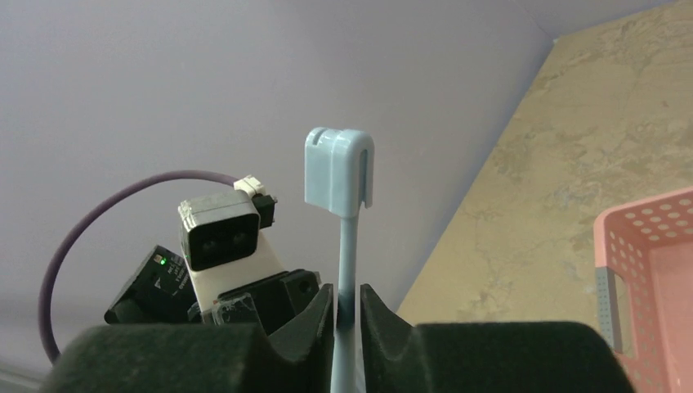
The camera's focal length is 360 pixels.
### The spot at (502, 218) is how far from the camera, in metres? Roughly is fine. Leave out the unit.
0.61

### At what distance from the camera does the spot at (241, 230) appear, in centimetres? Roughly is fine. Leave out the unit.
21

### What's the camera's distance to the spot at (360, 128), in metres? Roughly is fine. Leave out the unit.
0.67

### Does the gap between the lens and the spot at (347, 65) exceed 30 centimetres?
Yes.

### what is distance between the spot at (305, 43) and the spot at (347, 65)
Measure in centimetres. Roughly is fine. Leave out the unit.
8

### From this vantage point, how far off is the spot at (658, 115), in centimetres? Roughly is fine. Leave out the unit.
46

